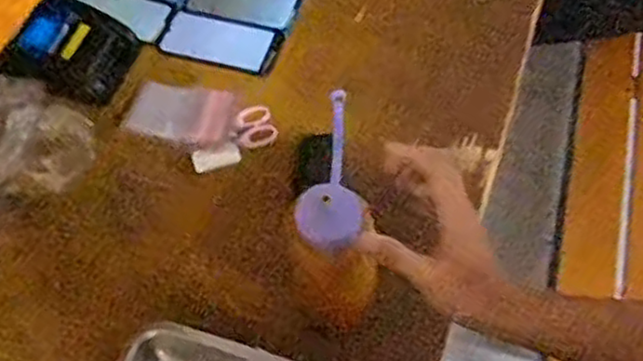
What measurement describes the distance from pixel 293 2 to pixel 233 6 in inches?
3.44

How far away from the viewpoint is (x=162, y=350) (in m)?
0.756

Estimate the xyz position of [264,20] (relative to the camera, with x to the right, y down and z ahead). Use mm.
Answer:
(-79, -225, 1006)

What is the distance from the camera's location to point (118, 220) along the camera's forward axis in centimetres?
90.8

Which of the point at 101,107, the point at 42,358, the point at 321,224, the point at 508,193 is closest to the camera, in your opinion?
the point at 321,224

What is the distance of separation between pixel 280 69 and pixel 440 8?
25.7cm

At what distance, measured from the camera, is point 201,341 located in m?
0.756

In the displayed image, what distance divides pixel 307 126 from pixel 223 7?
0.228 meters

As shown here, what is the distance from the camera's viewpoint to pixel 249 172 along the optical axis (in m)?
0.923

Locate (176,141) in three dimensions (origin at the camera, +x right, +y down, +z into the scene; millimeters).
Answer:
(-184, -50, 921)

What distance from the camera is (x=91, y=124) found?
0.910 meters

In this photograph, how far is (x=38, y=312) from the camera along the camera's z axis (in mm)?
850

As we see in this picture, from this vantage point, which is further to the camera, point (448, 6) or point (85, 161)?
point (448, 6)

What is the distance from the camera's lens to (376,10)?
1052mm

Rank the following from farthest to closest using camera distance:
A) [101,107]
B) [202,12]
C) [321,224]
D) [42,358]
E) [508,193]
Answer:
[508,193]
[202,12]
[101,107]
[42,358]
[321,224]

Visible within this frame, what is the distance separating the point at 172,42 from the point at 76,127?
0.639 feet

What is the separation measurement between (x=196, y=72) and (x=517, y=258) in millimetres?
755

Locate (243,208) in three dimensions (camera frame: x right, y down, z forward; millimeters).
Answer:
(-99, 35, 927)

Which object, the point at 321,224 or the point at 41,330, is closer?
the point at 321,224

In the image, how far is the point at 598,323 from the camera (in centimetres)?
50.5

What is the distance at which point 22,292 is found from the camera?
0.850 meters

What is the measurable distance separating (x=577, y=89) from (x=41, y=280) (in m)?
0.908
